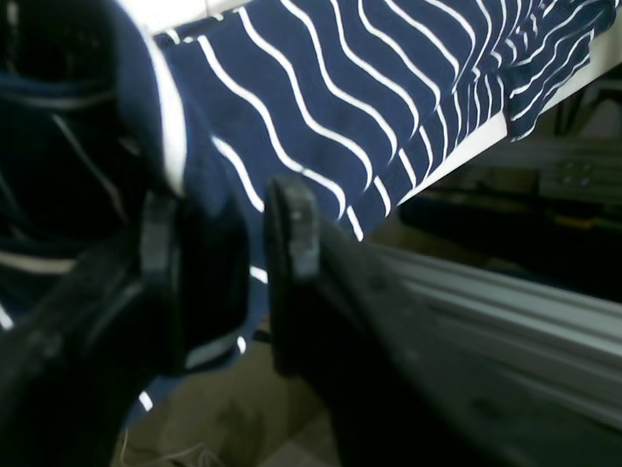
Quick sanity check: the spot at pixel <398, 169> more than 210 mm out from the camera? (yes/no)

Yes

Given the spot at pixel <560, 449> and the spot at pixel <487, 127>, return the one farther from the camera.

The spot at pixel <487, 127>

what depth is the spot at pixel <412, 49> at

278 mm

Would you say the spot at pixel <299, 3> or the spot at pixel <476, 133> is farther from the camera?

The spot at pixel <476, 133>

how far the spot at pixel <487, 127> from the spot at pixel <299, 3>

212 mm

